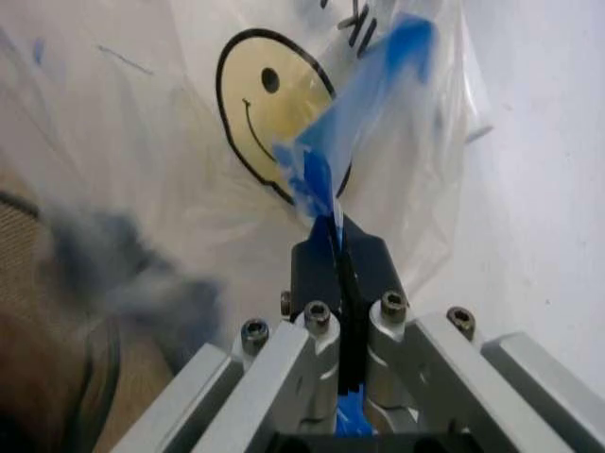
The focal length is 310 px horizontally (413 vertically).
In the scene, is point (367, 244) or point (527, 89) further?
point (527, 89)

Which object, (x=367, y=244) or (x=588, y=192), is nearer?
(x=367, y=244)

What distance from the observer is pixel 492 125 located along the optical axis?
11.58 inches

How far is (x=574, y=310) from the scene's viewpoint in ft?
0.952

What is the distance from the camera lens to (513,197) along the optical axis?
0.981 feet

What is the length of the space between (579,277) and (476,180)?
0.375 feet

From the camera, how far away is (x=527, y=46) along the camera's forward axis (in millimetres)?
288

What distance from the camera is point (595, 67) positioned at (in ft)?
0.890

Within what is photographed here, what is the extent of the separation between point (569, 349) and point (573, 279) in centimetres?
5.3

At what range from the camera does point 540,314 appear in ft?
0.987

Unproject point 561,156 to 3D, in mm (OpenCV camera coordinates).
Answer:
(249, -52, 286)

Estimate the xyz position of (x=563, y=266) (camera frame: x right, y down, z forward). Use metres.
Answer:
(0.257, 0.027, 0.291)

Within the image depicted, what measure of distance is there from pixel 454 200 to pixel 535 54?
12.6 cm

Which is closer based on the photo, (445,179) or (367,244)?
(367,244)

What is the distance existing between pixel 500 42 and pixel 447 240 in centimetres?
15.1

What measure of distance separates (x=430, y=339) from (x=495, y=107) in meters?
0.298

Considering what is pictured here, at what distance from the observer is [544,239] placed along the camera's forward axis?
29.6 cm

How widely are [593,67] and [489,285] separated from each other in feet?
0.566

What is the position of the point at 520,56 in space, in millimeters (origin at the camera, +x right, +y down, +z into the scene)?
(213, -125, 290)

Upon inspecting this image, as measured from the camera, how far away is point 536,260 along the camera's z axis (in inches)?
11.77

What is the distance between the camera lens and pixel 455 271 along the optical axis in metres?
0.322
